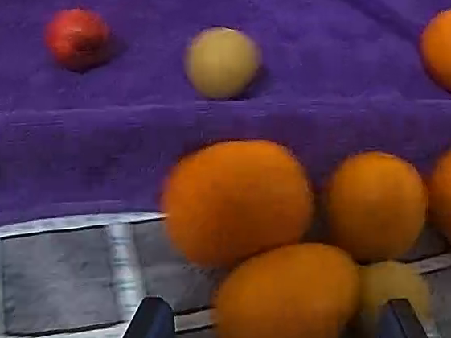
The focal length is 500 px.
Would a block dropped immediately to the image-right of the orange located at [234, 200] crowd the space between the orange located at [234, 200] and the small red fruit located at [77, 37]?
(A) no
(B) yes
A

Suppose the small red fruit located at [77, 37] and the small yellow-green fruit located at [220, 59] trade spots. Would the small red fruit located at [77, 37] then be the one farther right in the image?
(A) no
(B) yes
B

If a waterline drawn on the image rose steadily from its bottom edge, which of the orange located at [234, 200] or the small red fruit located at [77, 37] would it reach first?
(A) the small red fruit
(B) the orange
B

